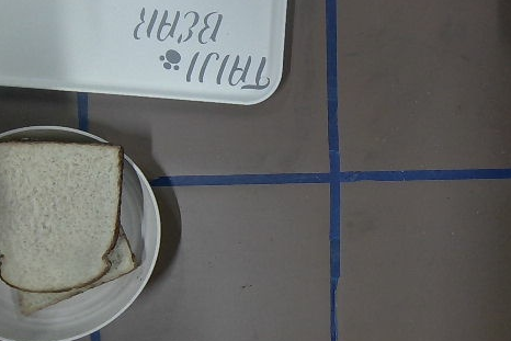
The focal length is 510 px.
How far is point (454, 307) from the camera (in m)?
0.520
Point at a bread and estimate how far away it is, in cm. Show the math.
Pixel: (56, 190)
Edge pixels: (54, 141), (54, 291)
Size in the image = 291 − 141 = 150 px
True size ≈ 13.9 cm
Depth = focal length × true size ÷ size in the image = 510 × 13.9 ÷ 150 = 47.3 cm
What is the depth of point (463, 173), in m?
0.507
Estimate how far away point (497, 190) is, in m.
0.509
